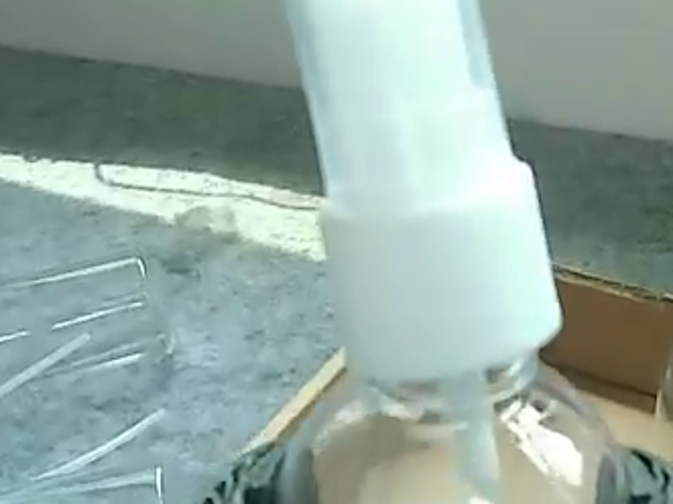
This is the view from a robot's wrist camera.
The real-world distance between the surface at (419, 480) and the surface at (493, 446) is approximately 0.009 metres.
Relative to the camera, the surface at (432, 470) sits at a depth of 0.098 metres.
Along the camera's viewing axis, the surface at (301, 250) is 0.413 metres out.
The range from the camera to the surface at (238, 129) is 0.524 metres.
The image puts the surface at (493, 446) at a depth of 0.097 metres.
Along the camera's viewing axis, the surface at (442, 309) is 0.088 metres out.
The image puts the surface at (562, 94) at a depth of 0.474 metres.
Seen from the camera, the surface at (419, 480) lies at a depth of 0.099 metres.
